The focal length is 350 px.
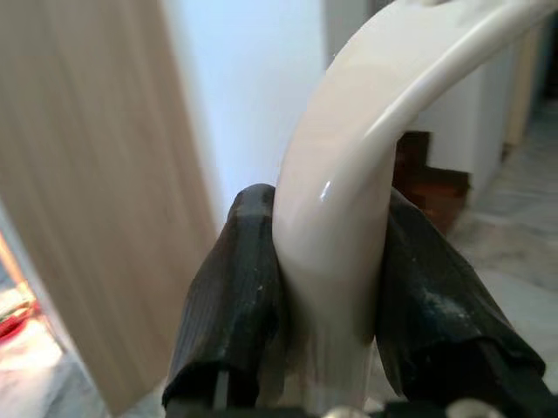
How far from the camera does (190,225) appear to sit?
0.99m

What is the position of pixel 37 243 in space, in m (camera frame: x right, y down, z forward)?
(-0.516, 0.088, 0.751)

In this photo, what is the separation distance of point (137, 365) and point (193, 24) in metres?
0.87

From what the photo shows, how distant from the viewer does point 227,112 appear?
2.639 ft

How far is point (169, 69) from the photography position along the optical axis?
2.804ft

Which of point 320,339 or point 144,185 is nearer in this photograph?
point 320,339

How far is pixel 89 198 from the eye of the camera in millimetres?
792

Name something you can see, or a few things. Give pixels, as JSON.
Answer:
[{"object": "white grip", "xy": [348, 191]}]

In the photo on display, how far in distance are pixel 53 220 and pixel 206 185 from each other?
1.236 feet

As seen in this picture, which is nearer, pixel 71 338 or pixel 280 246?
pixel 280 246

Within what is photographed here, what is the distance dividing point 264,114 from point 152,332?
665 mm

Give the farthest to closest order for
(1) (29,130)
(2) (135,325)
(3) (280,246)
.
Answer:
(2) (135,325) > (1) (29,130) > (3) (280,246)

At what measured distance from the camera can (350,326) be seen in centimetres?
6.8

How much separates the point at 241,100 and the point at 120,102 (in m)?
0.28

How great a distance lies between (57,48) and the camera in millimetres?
738

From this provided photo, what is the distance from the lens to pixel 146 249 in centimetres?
90.1

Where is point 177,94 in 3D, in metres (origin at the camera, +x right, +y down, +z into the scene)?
(-0.255, -0.269, 0.880)

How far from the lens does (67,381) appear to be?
1075 mm
